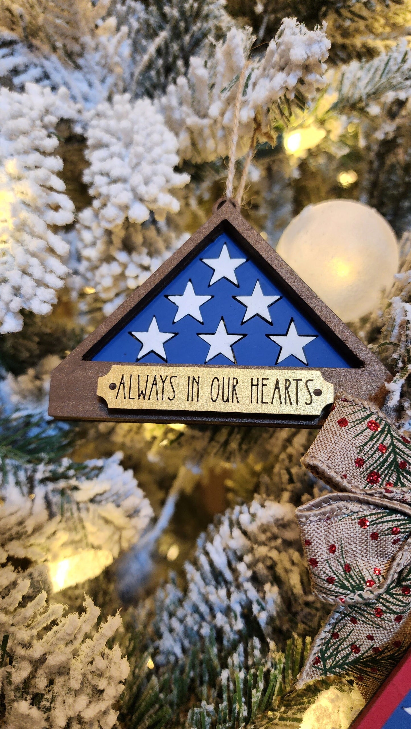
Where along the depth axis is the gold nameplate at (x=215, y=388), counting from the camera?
6in

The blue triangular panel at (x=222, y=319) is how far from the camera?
6in

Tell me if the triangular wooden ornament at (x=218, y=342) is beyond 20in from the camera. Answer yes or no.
no

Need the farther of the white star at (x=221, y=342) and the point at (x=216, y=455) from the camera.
the point at (x=216, y=455)

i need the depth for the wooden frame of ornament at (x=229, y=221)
6in

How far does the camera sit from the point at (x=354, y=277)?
7in

